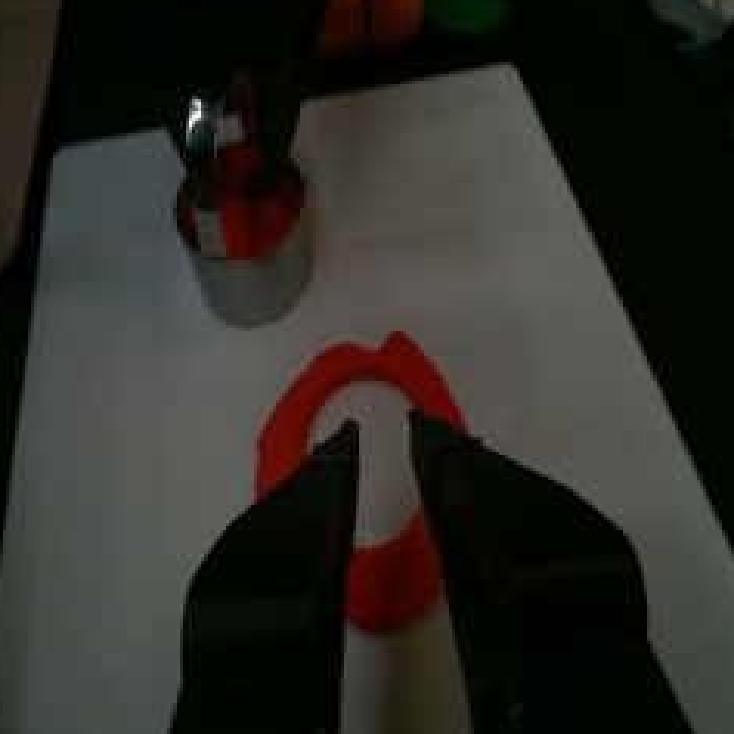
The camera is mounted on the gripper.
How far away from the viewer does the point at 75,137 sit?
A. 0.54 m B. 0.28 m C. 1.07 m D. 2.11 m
B

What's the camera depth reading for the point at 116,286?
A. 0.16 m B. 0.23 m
B

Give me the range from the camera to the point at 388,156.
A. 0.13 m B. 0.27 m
B

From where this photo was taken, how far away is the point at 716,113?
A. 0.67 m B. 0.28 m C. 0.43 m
B

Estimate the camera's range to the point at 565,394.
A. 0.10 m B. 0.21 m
B

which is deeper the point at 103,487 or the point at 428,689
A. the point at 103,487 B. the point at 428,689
A

